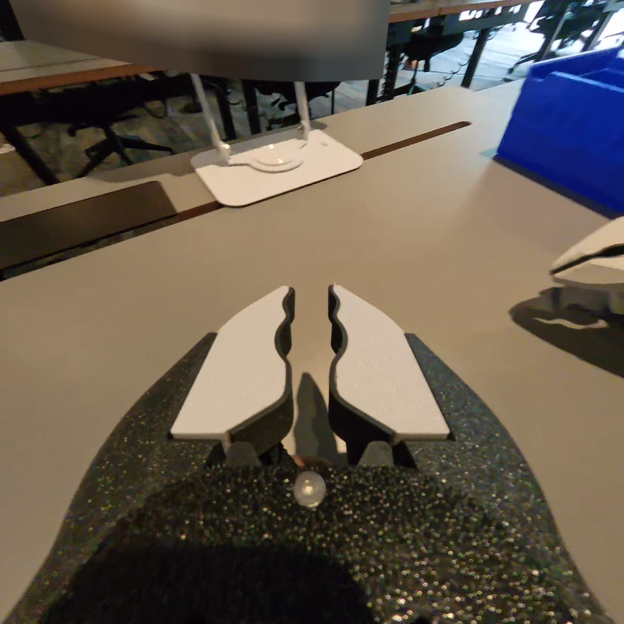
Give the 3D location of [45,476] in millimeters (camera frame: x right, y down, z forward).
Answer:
(-167, 103, 164)

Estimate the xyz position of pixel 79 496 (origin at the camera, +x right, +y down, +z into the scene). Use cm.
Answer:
(-4.6, 3.7, 5.2)

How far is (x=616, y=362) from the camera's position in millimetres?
207

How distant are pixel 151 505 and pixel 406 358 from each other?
74 millimetres

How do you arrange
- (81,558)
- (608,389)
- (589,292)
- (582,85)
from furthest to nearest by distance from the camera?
(582,85) > (589,292) > (608,389) > (81,558)

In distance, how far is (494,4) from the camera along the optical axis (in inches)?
68.04

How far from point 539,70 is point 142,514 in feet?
1.833

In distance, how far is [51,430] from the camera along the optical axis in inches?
7.05

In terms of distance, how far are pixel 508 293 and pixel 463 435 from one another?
0.792 feet

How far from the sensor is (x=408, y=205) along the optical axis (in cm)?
33.2

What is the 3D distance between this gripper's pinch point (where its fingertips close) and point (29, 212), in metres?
0.410

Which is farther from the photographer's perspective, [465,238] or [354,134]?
[354,134]

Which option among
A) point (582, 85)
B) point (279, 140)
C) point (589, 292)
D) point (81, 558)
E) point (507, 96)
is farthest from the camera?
point (507, 96)

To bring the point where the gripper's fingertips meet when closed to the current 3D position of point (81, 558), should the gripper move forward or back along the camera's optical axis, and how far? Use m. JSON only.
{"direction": "back", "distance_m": 0.100}

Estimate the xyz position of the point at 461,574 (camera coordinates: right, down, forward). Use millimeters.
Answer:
(23, 41, 41)

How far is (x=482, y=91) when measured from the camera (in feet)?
1.911

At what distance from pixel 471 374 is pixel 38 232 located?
0.471m

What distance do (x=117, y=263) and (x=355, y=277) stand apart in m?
0.247

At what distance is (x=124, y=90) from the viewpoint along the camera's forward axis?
1269 millimetres

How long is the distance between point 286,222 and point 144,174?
0.241m

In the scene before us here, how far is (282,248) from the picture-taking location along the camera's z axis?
287 mm

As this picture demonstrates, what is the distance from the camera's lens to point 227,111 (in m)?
1.600

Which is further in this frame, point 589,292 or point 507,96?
point 507,96

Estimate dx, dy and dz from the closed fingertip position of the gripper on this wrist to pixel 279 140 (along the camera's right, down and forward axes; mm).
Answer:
(-54, -272, 287)

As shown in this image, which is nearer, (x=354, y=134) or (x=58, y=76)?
(x=354, y=134)

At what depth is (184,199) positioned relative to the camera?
340mm

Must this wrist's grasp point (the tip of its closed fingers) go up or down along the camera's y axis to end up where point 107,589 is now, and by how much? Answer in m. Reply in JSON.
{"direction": "down", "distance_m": 0.050}
